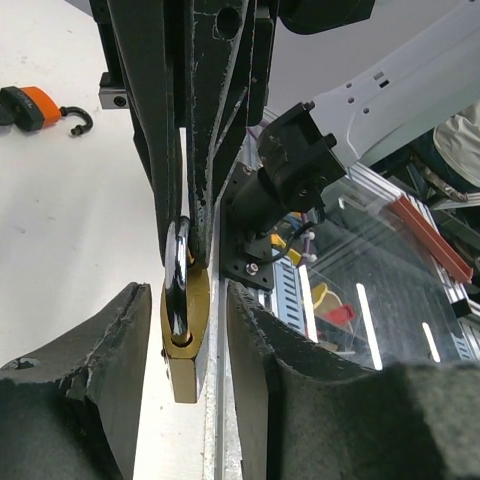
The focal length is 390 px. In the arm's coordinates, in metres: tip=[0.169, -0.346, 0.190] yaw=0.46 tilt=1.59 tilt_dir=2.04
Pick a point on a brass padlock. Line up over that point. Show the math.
Brass padlock: pixel (185, 312)
Where the gripper would land: (62, 414)
Offset right in the image ≈ -0.012 m (measured parallel to the ground, though from here the point appears right of the landing spot)
Offset up in the image ≈ -0.024 m (measured parallel to the ground, though from here the point appears above the landing spot)
Image right, in the arm's axes = (cos(yaw), sin(yaw)) = (cos(0.46), sin(0.46)) = (0.896, 0.444)
Image up, in the arm's axes = (-sin(yaw), cos(yaw)) = (-0.444, 0.896)
Move = offset right · image right + offset up · image up = -0.012 · (0.896, 0.444) + (-0.024) · (-0.444, 0.896) = (0.000, -0.027) m
Goal = tip + move = (0.169, -0.346) + (0.000, -0.027) = (0.169, -0.373) m
Length of the move = √(0.000² + (-0.027)²) = 0.027 m
Lined up already (within 0.02 m)? 0.027 ≥ 0.02, so no
